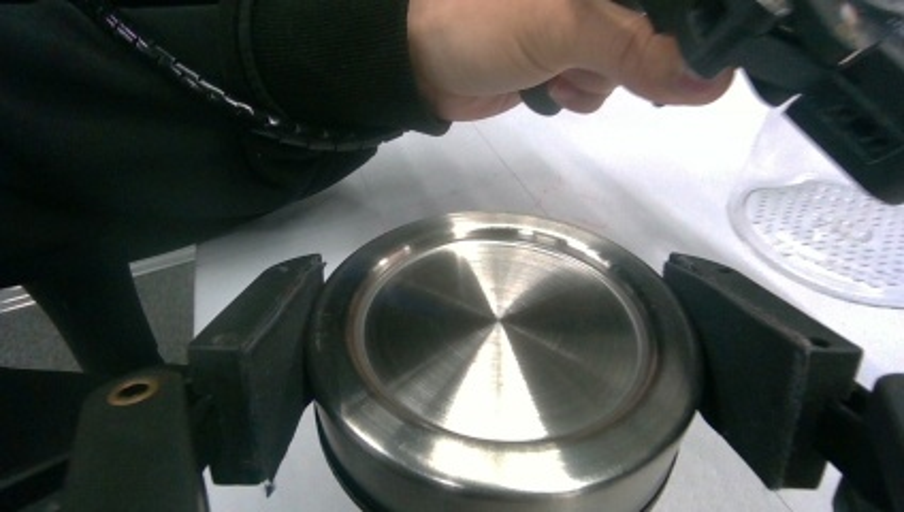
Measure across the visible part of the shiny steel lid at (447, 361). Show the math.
Physical size ≈ 6.3 cm
Endpoints: (308, 361), (696, 361)
Size in pixels = 696 − 308 = 388 px
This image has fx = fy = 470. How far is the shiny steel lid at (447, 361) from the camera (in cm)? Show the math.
Distance from the camera = focal length × physical size ÷ size in pixels = 470 × 6.3 ÷ 388 = 7.6 cm
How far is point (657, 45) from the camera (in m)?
0.131
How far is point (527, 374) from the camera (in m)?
0.073
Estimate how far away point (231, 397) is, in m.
0.063
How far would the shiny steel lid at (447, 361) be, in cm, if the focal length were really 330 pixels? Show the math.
Distance from the camera = focal length × physical size ÷ size in pixels = 330 × 6.3 ÷ 388 = 5.4 cm
